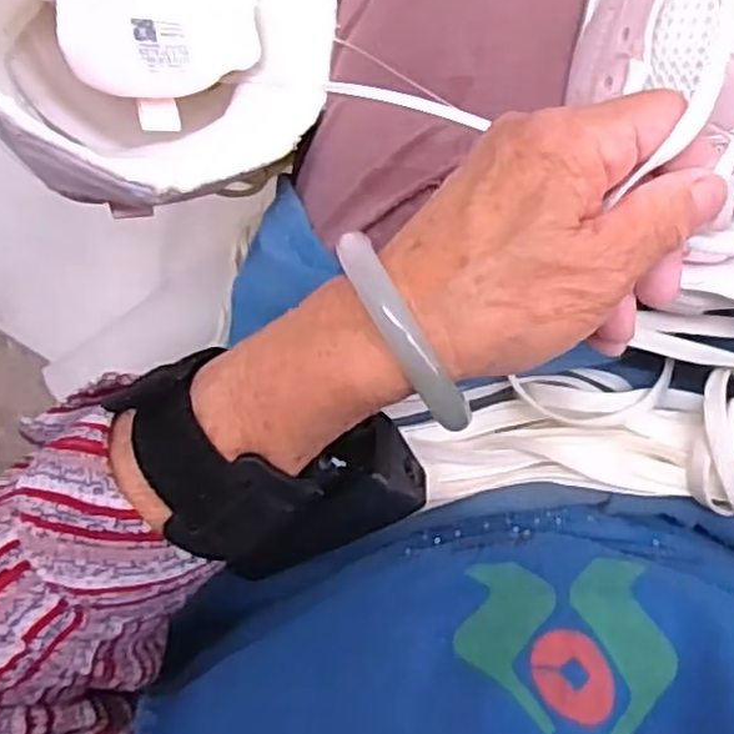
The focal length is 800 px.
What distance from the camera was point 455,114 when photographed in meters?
0.279

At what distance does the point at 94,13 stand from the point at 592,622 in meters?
0.273

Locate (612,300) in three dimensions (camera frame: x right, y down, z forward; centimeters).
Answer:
(6.7, -1.9, 21.4)

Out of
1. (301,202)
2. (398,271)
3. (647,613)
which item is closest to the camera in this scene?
(398,271)

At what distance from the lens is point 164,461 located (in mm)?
235

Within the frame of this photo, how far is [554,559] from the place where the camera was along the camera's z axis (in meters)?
0.271

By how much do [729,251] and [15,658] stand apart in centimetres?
26.3

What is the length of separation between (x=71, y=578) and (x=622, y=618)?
0.522 feet

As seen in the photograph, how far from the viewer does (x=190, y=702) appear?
270mm

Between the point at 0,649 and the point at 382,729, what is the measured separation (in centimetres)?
10.5

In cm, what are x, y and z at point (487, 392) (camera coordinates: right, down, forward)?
(4.8, 0.8, 31.6)

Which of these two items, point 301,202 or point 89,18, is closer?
point 89,18

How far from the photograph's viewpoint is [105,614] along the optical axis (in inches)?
9.77

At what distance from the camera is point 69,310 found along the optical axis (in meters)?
0.792

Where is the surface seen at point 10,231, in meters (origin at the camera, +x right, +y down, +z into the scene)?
(-0.329, -0.132, 0.764)

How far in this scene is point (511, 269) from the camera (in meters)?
0.208

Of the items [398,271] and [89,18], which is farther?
[89,18]

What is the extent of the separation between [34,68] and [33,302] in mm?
500

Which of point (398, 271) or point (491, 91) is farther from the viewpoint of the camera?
point (491, 91)

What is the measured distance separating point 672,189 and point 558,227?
45mm

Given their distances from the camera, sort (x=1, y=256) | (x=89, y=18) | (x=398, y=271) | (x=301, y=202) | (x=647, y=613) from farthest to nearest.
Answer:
(x=1, y=256) > (x=301, y=202) > (x=89, y=18) > (x=647, y=613) > (x=398, y=271)

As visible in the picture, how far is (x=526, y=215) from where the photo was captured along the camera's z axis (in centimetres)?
20.8

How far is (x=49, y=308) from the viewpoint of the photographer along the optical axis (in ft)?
2.621
